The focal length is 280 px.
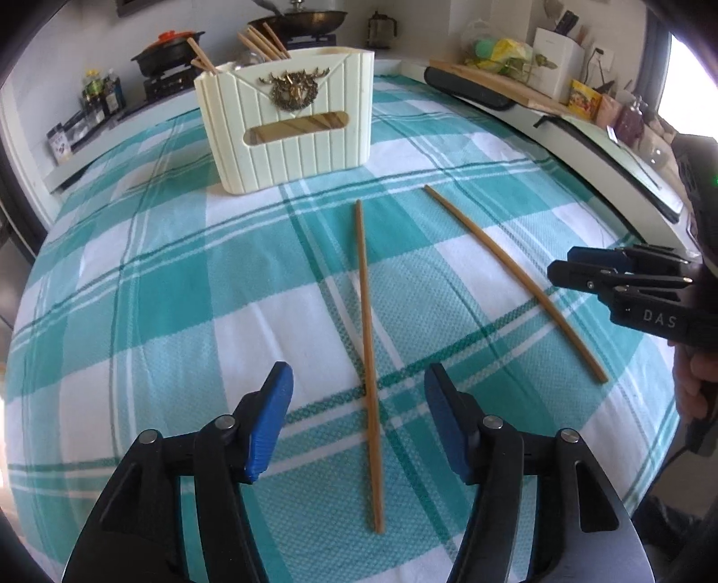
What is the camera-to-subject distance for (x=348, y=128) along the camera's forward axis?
0.750 ft

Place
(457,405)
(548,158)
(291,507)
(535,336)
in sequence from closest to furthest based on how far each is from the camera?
(457,405)
(291,507)
(535,336)
(548,158)

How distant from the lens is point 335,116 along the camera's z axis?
0.705 feet

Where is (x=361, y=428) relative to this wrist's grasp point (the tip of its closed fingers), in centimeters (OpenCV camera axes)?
(0.3, 3.2, 0.0)

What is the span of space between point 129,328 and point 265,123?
200mm

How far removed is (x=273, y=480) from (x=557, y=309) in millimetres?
223

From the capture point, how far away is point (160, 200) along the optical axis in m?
0.247

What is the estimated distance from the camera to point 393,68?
1.837 feet

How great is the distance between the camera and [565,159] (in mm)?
307

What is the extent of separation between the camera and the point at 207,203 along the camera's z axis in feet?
0.781

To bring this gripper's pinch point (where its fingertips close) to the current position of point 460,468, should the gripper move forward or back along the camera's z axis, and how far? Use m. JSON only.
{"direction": "back", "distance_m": 0.065}

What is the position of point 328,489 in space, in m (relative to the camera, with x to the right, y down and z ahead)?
(-0.014, 0.094, 0.112)

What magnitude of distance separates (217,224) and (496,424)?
0.808 ft

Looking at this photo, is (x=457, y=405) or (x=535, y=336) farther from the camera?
(x=535, y=336)

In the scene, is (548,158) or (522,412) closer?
(522,412)

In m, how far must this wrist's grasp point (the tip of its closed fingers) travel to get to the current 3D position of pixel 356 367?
0.020

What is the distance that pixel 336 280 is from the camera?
185mm

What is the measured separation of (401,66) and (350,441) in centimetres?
83.4

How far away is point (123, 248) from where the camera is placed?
8.13 inches

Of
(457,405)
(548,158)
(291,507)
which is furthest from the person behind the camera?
(548,158)

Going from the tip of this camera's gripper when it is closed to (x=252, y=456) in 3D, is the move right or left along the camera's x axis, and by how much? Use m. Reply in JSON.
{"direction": "left", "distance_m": 0.029}

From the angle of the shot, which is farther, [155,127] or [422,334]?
[155,127]

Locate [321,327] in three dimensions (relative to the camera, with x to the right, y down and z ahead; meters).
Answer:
(-0.021, 0.018, 0.165)

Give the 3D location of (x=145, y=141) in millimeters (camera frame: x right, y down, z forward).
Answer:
(-444, -327, 385)

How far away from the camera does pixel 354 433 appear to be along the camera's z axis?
129mm

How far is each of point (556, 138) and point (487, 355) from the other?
40.5cm

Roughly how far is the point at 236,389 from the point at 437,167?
0.289m
